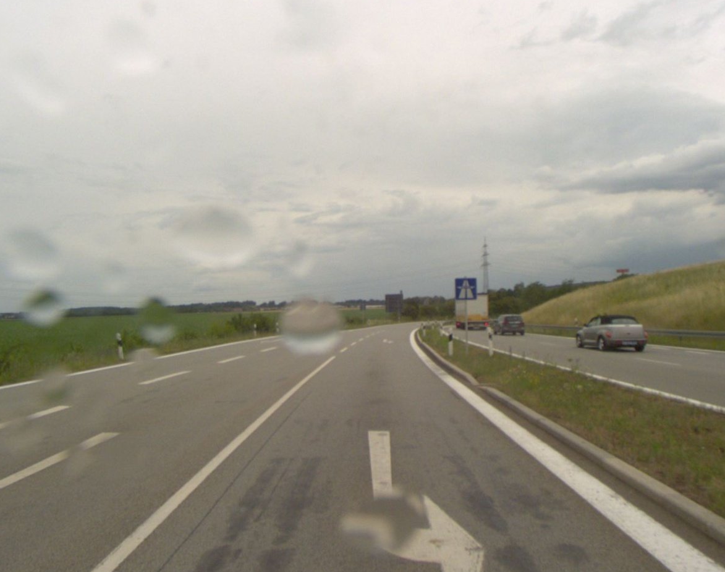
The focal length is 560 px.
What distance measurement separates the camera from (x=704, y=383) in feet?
40.5

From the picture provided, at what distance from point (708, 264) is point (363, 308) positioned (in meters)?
41.9

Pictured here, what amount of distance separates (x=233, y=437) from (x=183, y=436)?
0.72 m

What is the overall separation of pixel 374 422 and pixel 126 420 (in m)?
3.91

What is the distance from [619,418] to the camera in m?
8.48

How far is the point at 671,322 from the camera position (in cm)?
3571

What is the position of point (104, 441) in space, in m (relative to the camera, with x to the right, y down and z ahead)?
(-3.40, 2.07, 7.32)

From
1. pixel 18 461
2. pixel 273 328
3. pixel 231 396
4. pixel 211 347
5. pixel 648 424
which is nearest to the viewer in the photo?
pixel 18 461

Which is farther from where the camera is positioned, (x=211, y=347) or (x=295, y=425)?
(x=211, y=347)

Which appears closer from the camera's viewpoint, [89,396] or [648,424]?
[648,424]

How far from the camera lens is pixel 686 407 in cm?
905

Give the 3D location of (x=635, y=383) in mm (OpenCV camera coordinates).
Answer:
(6155, 2212, 12496)

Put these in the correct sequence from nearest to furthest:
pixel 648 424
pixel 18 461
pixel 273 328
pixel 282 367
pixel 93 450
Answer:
pixel 18 461, pixel 93 450, pixel 648 424, pixel 282 367, pixel 273 328

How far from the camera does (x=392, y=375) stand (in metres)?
14.9

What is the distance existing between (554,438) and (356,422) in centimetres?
300

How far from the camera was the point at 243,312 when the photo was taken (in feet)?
152

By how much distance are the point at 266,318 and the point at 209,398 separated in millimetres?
38836

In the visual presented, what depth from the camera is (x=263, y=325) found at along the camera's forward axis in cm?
4844

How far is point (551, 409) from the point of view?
9.24 meters

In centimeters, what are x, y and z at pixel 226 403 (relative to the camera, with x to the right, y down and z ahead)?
(-255, 222, 1044)

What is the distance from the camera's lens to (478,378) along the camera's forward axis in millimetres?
13275

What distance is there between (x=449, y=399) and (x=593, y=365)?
27.2 ft

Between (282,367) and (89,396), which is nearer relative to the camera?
(89,396)
